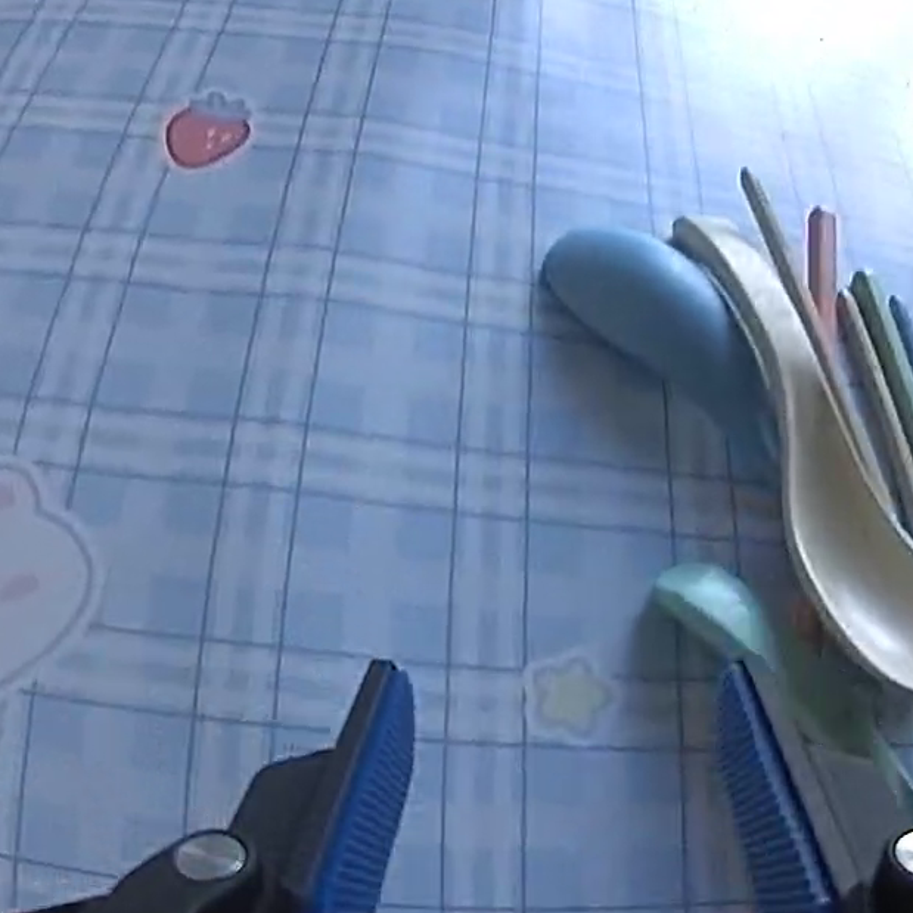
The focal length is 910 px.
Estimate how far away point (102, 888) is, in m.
0.147
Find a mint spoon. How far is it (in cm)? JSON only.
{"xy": [716, 617], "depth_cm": 19.1}
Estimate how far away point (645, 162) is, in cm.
26.9
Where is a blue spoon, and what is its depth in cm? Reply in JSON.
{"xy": [657, 314], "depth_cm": 22.0}
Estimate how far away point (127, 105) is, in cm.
22.8
